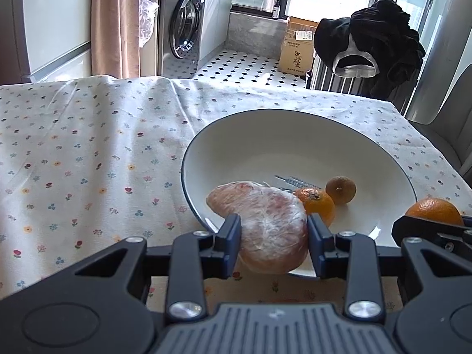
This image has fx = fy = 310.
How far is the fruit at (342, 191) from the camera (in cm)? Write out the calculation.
Real size ≈ 2.8 cm
Opposite edges: (332, 177), (350, 201)
Size in pixels = √((350 − 332)² + (201 − 177)²) = 30 px
Depth = focal length × real size ÷ size in pixels = 310 × 2.8 ÷ 30 = 28.9 cm
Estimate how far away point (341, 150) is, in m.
0.325
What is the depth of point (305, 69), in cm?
240.9
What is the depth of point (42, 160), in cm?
25.2
